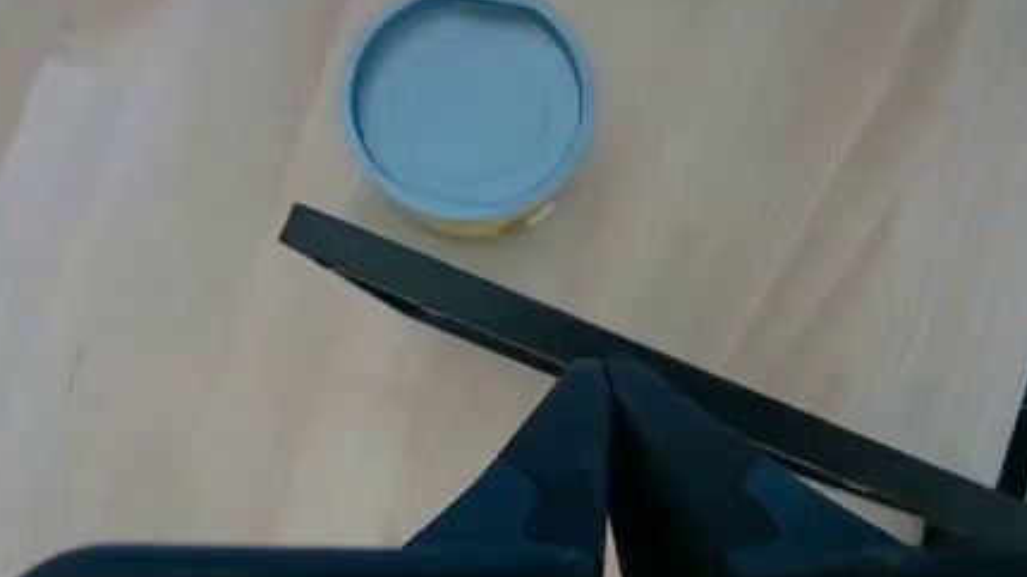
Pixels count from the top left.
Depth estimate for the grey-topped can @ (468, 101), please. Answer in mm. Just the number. 203
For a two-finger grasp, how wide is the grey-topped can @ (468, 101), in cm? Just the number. 6.5
